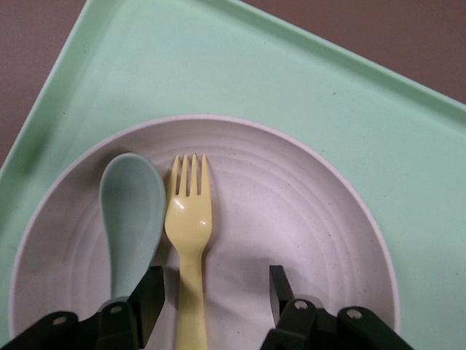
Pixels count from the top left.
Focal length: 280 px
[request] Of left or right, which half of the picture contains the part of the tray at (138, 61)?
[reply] Left
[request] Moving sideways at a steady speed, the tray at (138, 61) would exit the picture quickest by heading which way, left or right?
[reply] Left
